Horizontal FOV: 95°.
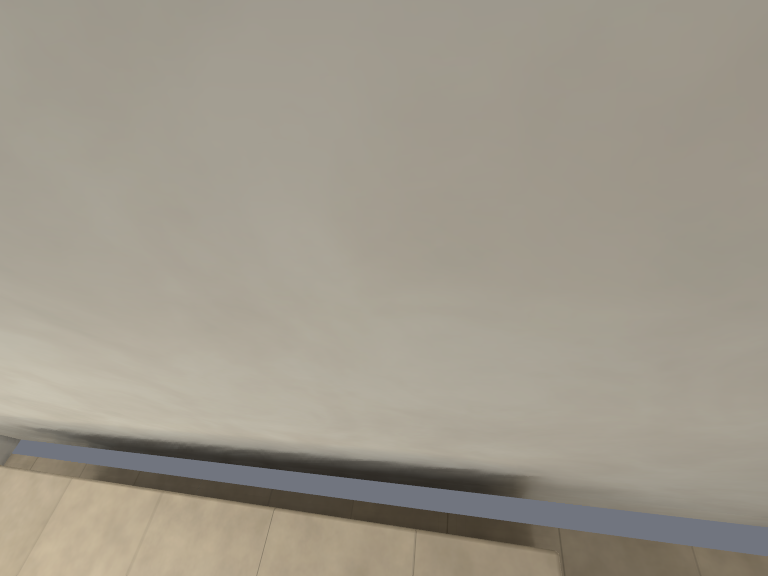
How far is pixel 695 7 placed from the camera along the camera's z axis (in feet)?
0.55

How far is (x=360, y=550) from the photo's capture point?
1.09 m

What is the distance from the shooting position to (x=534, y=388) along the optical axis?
1.881ft

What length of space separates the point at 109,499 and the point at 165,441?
323 millimetres

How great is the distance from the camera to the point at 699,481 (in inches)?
37.15

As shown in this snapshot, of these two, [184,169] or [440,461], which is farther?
[440,461]

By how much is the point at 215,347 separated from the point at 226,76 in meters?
0.49

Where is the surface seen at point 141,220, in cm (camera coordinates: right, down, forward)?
(-24.4, -6.8, 35.4)

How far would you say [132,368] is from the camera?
780 millimetres

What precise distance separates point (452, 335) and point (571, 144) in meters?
0.28

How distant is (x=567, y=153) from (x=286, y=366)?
556mm

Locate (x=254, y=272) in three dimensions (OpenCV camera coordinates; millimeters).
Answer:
(-149, -18, 404)

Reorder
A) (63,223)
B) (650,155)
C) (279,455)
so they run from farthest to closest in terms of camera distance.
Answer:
1. (279,455)
2. (63,223)
3. (650,155)

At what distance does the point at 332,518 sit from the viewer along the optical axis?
1.16 meters

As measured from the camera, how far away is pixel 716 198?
0.25 m

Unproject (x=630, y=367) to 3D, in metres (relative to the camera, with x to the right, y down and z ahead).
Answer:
(0.330, 0.106, 0.472)

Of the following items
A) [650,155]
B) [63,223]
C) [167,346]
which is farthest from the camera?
[167,346]

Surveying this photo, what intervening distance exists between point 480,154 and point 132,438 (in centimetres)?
221.3

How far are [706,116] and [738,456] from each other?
0.87 meters

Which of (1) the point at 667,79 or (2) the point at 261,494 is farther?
(2) the point at 261,494

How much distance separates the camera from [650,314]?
37.0 cm

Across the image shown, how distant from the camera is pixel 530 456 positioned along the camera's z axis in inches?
37.98

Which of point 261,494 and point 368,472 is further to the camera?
point 261,494
